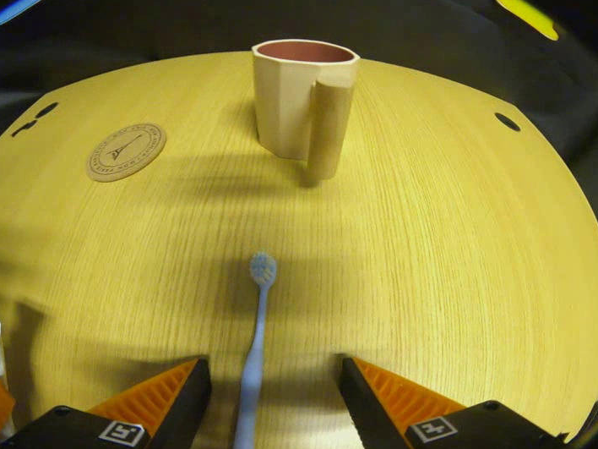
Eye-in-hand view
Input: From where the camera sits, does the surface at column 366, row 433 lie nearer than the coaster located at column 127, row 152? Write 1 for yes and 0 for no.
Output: 1
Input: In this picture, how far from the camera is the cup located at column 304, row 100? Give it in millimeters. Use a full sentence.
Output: The cup located at column 304, row 100 is at a depth of 172 mm.
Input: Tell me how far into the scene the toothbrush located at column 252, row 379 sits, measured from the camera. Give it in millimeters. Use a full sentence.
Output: From the viewpoint of this photo, the toothbrush located at column 252, row 379 is 127 mm away.
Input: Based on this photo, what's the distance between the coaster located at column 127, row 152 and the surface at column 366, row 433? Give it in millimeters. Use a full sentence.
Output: The estimated distance from the surface at column 366, row 433 to the coaster located at column 127, row 152 is 309 mm.
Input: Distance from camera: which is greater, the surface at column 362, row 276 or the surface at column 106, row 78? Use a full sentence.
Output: Looking at the surface at column 362, row 276 and the surface at column 106, row 78, the one further back is the surface at column 106, row 78.
